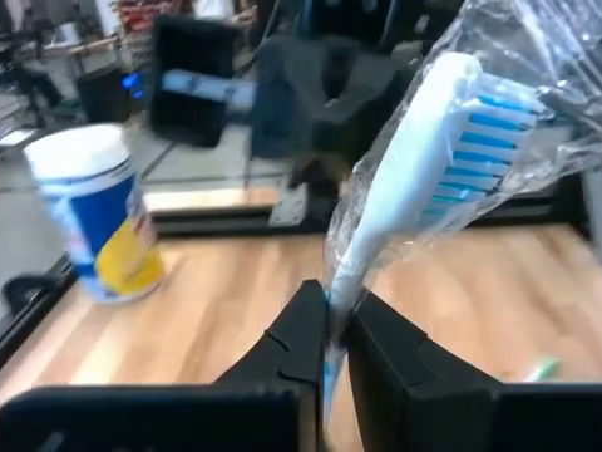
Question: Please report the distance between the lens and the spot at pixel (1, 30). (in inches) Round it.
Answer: 137

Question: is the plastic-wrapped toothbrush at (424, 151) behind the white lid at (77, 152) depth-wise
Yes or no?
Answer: No

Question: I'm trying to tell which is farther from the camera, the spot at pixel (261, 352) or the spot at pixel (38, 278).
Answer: spot at pixel (38, 278)

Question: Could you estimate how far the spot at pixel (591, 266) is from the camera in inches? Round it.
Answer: 20

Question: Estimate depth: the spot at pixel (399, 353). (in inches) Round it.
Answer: 3

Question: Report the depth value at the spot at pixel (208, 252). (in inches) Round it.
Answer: 25

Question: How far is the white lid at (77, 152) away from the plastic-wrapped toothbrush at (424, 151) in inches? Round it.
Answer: 18

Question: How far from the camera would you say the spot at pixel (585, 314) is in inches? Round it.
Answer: 17

